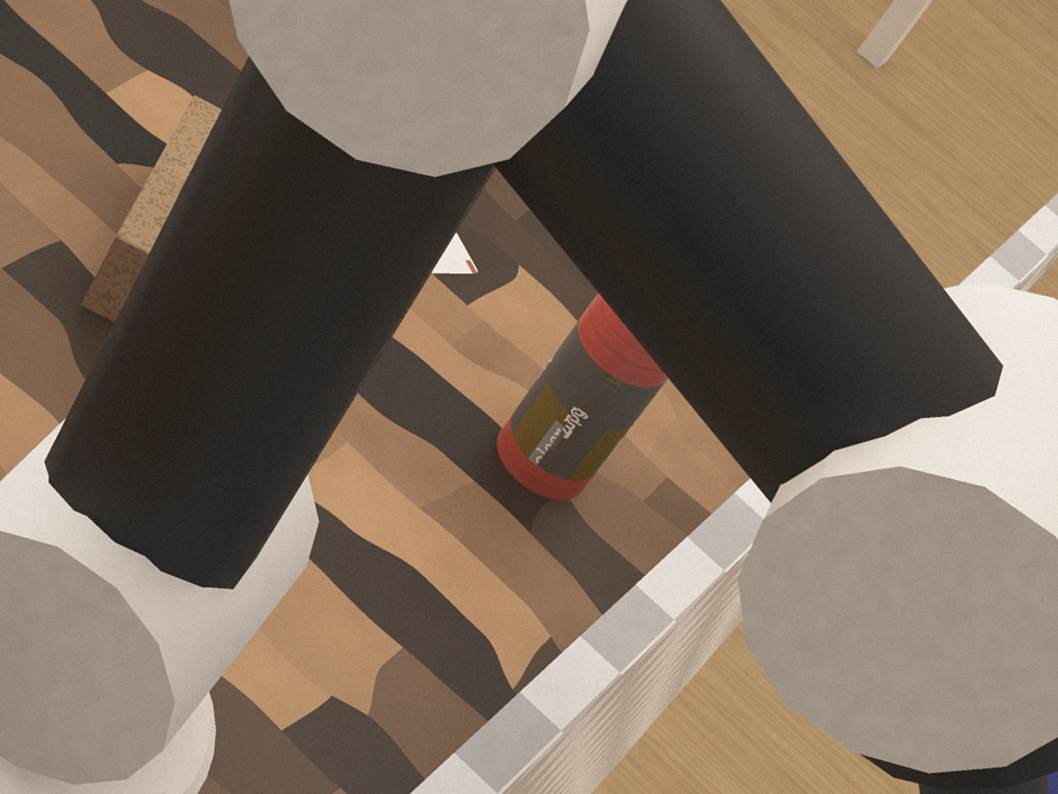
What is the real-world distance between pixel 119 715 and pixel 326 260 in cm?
19.2

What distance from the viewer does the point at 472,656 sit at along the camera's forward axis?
3.356 feet

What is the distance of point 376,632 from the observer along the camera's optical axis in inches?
39.54

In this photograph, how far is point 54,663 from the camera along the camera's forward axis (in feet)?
2.507

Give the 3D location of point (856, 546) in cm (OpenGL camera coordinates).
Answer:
(9.1, -4.2, -63.9)

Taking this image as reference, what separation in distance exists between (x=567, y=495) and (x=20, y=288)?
280 mm

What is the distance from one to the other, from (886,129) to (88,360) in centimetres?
245.2

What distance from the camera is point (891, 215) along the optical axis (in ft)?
10.436

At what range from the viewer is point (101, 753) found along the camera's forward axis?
0.778 meters

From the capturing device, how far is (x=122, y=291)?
104.6 cm

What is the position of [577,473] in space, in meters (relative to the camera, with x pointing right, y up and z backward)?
(0.023, -0.037, -1.113)

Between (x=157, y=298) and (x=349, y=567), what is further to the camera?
(x=349, y=567)

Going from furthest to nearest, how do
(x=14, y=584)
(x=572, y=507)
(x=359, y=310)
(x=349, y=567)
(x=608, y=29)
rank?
(x=572, y=507)
(x=349, y=567)
(x=14, y=584)
(x=359, y=310)
(x=608, y=29)

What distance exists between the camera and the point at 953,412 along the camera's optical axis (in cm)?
64.5

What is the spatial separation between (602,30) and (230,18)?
0.709 metres

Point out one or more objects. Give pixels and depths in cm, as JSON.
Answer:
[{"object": "bottle", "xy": [579, 406], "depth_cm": 108.4}]

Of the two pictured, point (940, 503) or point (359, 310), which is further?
point (359, 310)

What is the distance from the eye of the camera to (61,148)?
112.5 centimetres
